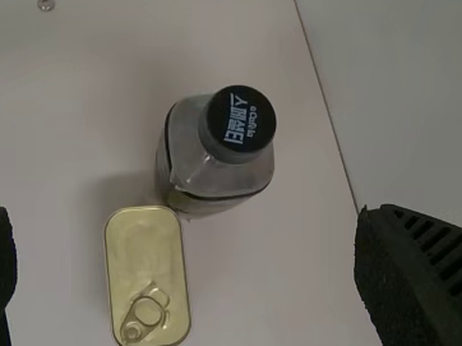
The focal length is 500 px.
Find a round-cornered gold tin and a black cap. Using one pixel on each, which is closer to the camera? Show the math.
Round-cornered gold tin: at (142, 236), depth ≈ 35.6 cm
Black cap: at (239, 115), depth ≈ 26.4 cm
Depths: 26.4 < 35.6
Closer: black cap
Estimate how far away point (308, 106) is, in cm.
46.1
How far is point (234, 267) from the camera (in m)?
0.415
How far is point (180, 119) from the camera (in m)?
0.295
